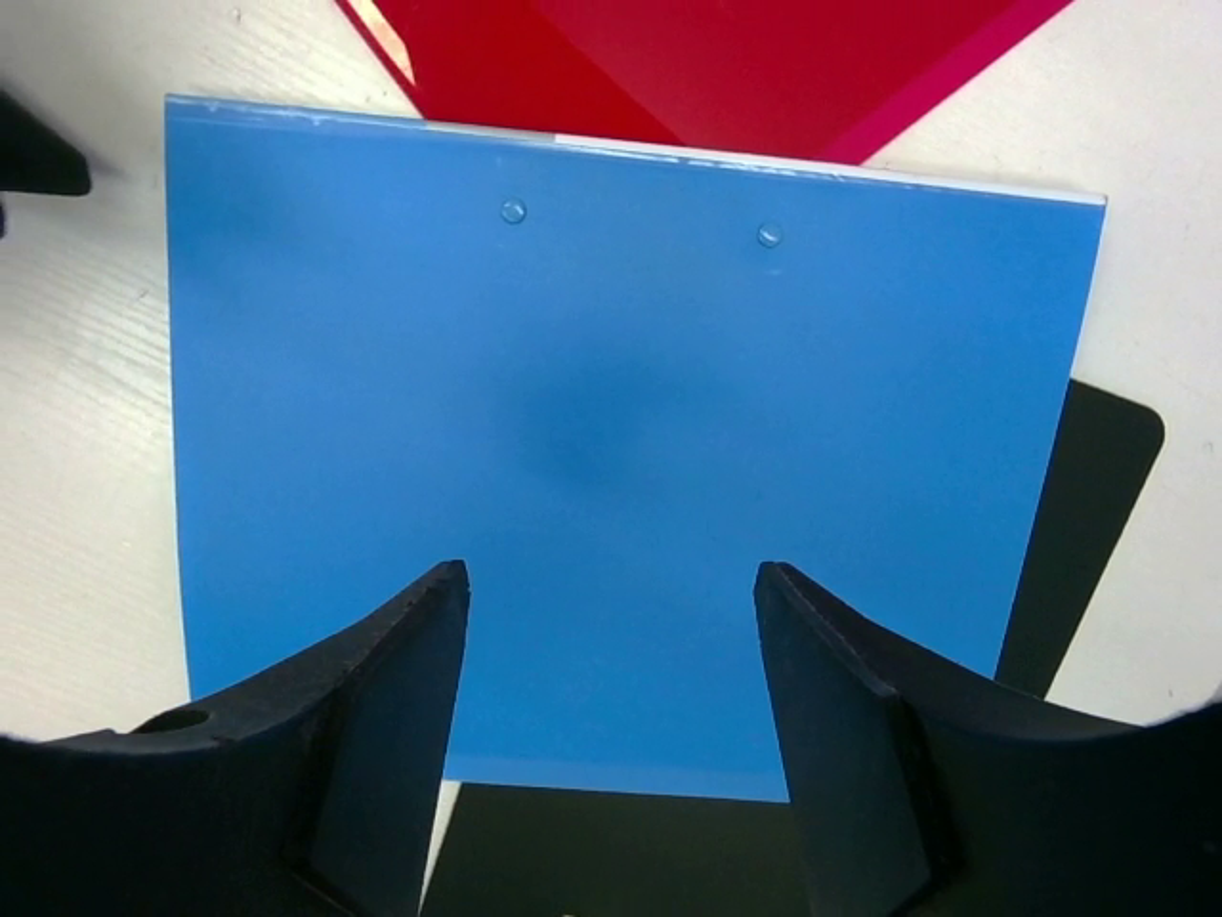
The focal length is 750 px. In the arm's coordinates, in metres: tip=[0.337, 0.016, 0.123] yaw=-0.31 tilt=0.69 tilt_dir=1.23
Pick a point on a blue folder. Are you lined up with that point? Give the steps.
Blue folder: at (631, 423)
Where the gripper would land if lowered vertically: (603, 477)
Gap right in the picture ~ 0.009 m
Gap up in the picture ~ 0.020 m
Picture right, in the arm's axes = (cos(yaw), sin(yaw)) = (cos(-0.31), sin(-0.31)) = (0.952, -0.305)
Picture up, in the arm's axes = (-sin(yaw), cos(yaw)) = (0.305, 0.952)
Move = gap right * picture right + gap up * picture up = 0.009 * (0.952, -0.305) + 0.020 * (0.305, 0.952) = (0.015, 0.016) m
Target = tip + move = (0.337, 0.016) + (0.015, 0.016) = (0.352, 0.032) m
Distance to move = sqrt(0.015**2 + 0.016**2) = 0.022 m
Lined up (within 0.02 m)? 0.022 >= 0.02, so no
